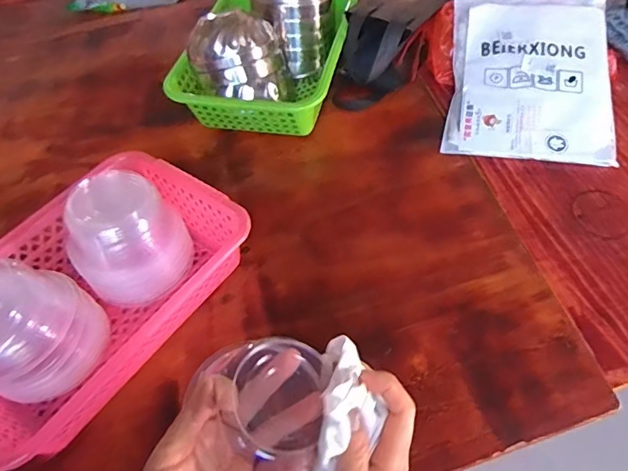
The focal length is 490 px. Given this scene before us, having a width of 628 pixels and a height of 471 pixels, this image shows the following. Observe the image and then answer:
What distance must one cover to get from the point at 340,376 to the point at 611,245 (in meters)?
0.391

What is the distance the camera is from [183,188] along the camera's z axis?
23.09 inches

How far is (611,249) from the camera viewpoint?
21.19 inches

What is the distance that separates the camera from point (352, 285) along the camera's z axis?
55.9 centimetres

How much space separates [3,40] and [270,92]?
595 millimetres

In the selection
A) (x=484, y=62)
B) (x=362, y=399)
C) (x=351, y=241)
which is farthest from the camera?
(x=484, y=62)

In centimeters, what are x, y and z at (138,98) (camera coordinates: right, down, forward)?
(-27.0, -21.4, 81.0)

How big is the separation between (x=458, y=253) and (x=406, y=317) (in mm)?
100

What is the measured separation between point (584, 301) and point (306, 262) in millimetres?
313

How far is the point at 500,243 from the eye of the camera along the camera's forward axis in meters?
0.561

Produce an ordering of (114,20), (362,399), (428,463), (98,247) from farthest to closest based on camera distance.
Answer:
(114,20), (98,247), (428,463), (362,399)

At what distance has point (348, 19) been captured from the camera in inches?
28.25

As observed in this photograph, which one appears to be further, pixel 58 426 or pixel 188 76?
pixel 188 76

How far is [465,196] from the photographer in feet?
1.982

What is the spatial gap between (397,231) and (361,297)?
0.095 metres

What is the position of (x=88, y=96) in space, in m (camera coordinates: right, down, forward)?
(-0.350, -0.219, 0.826)

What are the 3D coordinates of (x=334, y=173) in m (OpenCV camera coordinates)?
(0.031, -0.082, 0.659)

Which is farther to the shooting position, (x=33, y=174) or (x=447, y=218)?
(x=33, y=174)

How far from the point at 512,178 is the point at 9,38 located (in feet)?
3.041

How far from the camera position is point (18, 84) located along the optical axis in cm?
86.6

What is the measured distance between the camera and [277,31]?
28.82 inches

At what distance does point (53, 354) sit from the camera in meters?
0.498

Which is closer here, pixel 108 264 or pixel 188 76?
pixel 108 264
